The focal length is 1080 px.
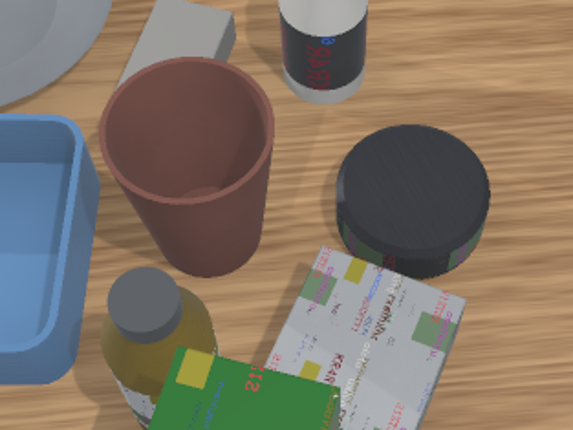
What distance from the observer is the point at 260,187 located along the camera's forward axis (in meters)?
0.531

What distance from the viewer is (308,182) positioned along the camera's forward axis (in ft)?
2.055

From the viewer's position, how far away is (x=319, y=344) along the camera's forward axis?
0.529 metres

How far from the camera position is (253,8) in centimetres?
68.8

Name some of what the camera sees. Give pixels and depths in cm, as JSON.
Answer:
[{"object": "can", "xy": [412, 200], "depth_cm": 57.8}, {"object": "bottle", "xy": [151, 333], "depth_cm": 45.2}]

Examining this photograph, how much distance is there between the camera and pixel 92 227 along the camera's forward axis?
61.1cm

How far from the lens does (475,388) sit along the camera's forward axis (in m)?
0.563

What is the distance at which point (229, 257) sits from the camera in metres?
0.577

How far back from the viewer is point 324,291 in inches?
21.33
